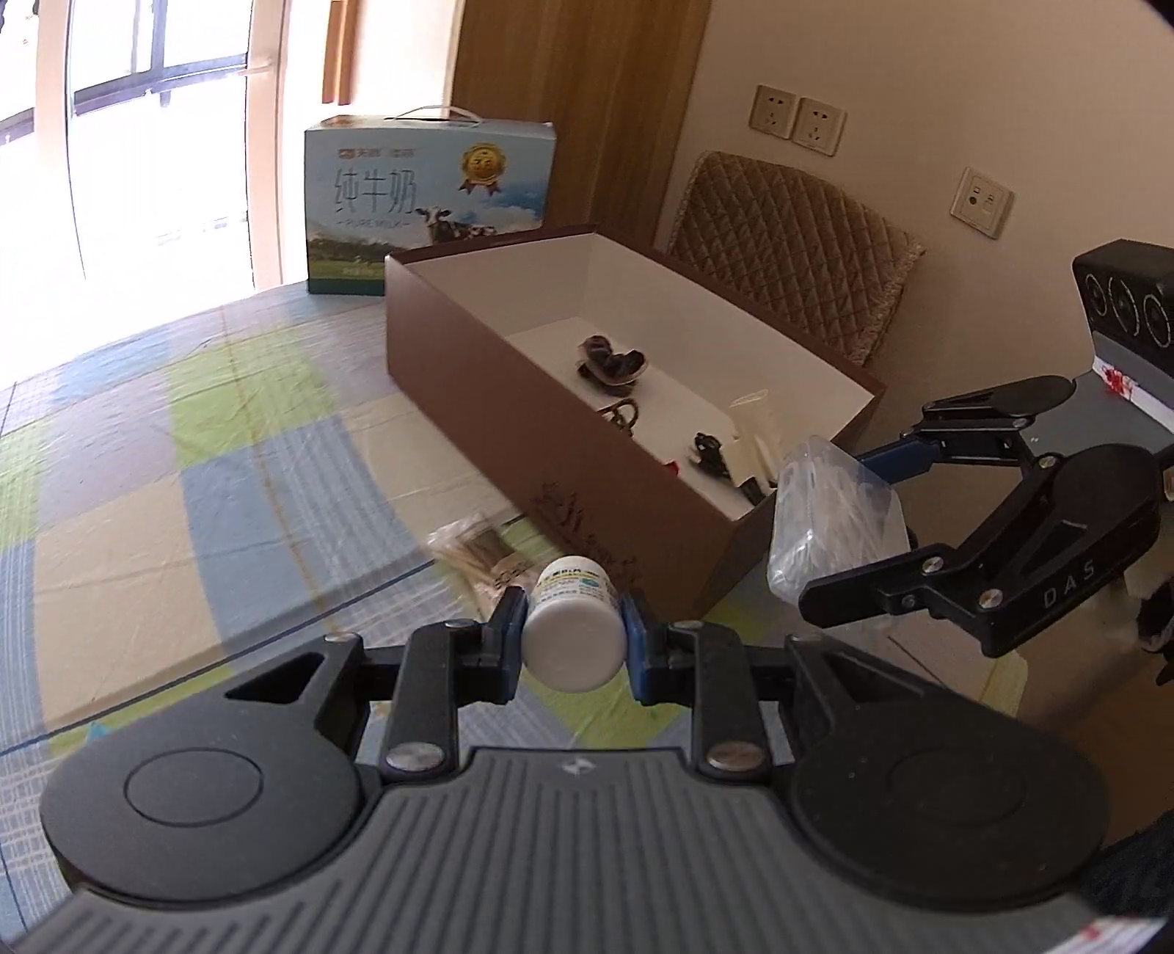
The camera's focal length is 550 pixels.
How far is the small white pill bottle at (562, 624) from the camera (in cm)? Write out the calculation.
Actual span: about 2.3 cm
Endpoints: (525, 624), (622, 624)
Span in pixels = 622 - 525 = 97 px
Depth = focal length * actual span / span in pixels = 550 * 2.3 / 97 = 13.0 cm
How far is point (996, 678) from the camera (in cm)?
32.3
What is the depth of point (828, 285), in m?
0.77
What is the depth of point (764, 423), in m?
0.41
